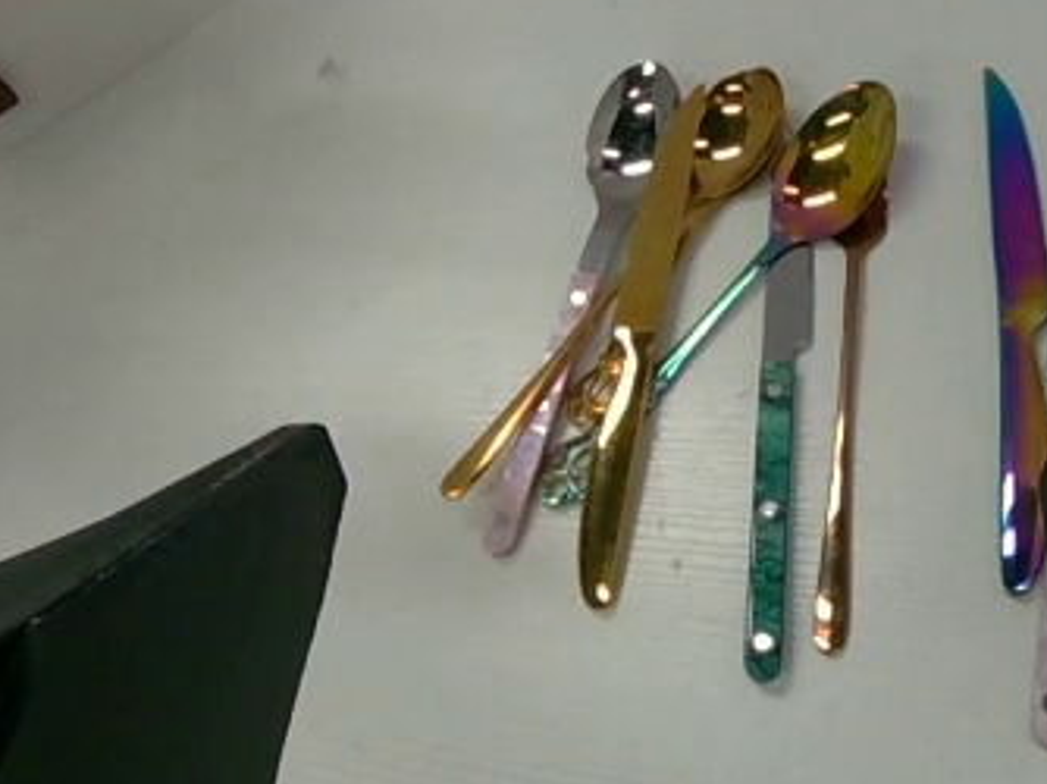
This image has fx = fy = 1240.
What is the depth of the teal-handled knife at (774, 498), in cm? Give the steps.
Physical size: about 16.2 cm
Edges: (760, 682), (794, 253)
Size in pixels = sqrt((794 - 760)^2 + (682 - 253)^2) = 430 px
Distance = focal length * physical size / size in pixels = 1240 * 16.2 / 430 = 46.7 cm
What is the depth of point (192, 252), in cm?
55.2
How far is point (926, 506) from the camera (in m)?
0.424
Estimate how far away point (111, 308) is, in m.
0.547
